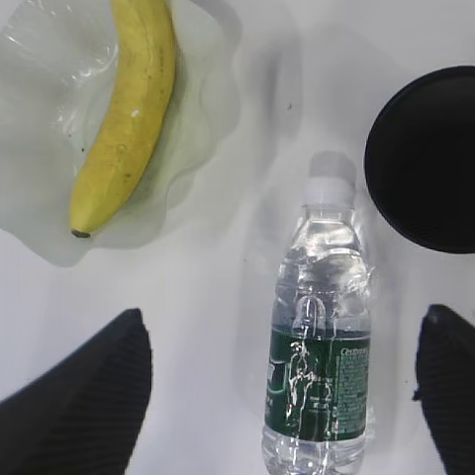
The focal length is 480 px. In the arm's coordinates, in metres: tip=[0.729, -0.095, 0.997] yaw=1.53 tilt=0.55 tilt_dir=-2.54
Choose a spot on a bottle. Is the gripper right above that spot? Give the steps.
Bottle: at (320, 361)
Spot straight below the gripper: (385, 258)
Error right in the picture: about -0.029 m
Error up in the picture: about -0.053 m
Picture right, in the arm's axes = (cos(yaw), sin(yaw)) = (cos(1.53), sin(1.53)) = (0.041, 0.999)
Picture up, in the arm's axes = (-sin(yaw), cos(yaw)) = (-0.999, 0.041)
Move = error right * picture right + error up * picture up = -0.029 * (0.041, 0.999) + (-0.053) * (-0.999, 0.041) = (0.052, -0.031) m
Target = tip + move = (0.729, -0.095) + (0.052, -0.031) = (0.781, -0.126) m
Distance to move = sqrt(0.052^2 + (-0.031)^2) = 0.061 m
Lined up (within 0.02 m)? 0.061 >= 0.02, so no
